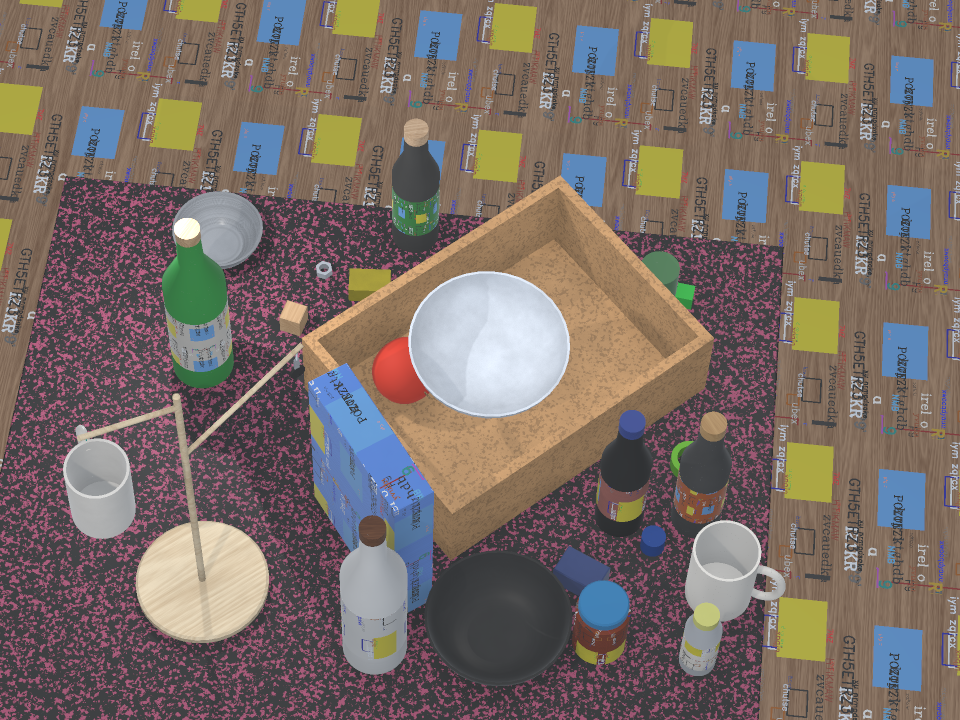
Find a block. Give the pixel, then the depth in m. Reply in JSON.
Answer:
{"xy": [366, 282], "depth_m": 3.433}

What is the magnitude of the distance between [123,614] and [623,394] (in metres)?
0.65

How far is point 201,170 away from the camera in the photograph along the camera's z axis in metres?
4.40

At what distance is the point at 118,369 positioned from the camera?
3388 millimetres

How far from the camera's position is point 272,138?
4.43 meters

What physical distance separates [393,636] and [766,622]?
103.8 centimetres

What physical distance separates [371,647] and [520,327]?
47.1cm

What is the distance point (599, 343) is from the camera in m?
3.42

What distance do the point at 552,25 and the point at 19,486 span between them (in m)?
1.61

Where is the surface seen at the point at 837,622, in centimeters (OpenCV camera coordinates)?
(52.8, 38.8, 400.8)

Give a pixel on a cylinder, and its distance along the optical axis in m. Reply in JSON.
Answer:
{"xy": [652, 540], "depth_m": 3.254}

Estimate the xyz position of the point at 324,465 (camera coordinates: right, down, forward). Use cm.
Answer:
(-18.2, 12.4, 318.2)

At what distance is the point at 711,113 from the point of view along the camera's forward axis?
448.1 cm

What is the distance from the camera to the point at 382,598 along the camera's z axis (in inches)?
118.91

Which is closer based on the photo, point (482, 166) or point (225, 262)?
point (225, 262)

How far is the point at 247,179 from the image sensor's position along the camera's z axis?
14.404 feet

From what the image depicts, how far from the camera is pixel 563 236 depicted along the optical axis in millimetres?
3471

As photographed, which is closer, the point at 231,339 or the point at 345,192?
the point at 231,339

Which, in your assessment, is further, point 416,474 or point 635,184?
point 635,184
